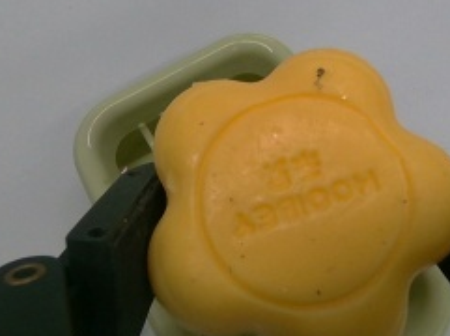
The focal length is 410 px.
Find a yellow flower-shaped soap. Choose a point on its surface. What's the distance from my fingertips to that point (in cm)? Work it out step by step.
Where the fingertips would meet: at (290, 191), depth ≈ 11.4 cm
Yellow flower-shaped soap: at (318, 210), depth ≈ 6.8 cm
Ahead = object depth − fingertip depth = 6.8 − 11.4 = -4.6 cm
Right of the fingertips ≈ 0.1 cm
Down from the fingertips ≈ 0.0 cm
Straight-line distance = √(ahead² + right² + down²) = √((-4.6)² + 0.1² + 0.0²) = 4.6 cm
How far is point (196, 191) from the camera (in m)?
0.070
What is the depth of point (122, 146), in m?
0.148
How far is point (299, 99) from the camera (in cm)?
7.3
